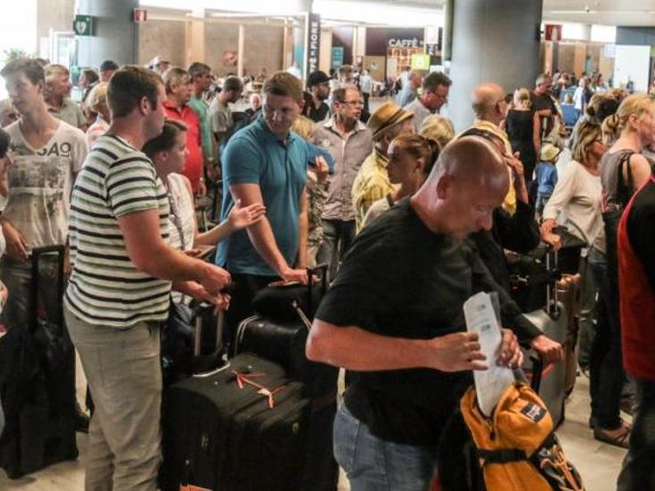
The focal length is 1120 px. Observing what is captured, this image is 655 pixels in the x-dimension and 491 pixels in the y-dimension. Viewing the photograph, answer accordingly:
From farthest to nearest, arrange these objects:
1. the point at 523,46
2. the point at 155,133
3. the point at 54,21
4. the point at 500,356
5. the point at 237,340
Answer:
the point at 54,21
the point at 523,46
the point at 237,340
the point at 155,133
the point at 500,356

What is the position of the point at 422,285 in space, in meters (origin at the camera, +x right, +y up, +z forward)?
(0.20, -0.08, 2.38)

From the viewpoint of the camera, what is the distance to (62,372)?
15.1 feet

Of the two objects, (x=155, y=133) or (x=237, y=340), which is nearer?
(x=155, y=133)

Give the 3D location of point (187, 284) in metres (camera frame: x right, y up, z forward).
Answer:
(-0.44, -0.12, 3.53)

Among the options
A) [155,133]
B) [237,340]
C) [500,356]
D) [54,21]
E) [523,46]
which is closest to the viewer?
[500,356]

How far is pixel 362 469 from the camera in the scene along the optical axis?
8.33ft

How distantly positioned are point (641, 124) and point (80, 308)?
9.64ft

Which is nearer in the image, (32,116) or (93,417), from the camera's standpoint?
(93,417)

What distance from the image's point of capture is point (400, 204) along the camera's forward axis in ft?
8.11

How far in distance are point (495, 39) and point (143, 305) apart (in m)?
11.6

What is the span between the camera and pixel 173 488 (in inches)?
143

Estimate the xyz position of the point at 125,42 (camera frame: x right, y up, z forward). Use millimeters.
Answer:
(-3174, 3196, 17487)

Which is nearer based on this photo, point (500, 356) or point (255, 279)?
point (500, 356)

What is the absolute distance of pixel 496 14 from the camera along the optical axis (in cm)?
1425

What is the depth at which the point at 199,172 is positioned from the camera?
753 centimetres

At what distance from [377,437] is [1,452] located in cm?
254

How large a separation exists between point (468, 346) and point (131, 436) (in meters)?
1.54

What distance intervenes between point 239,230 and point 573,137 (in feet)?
8.21

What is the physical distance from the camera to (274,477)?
11.6ft

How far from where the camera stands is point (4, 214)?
4.61m

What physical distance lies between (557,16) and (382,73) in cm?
684

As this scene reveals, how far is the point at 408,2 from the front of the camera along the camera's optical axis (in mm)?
30290
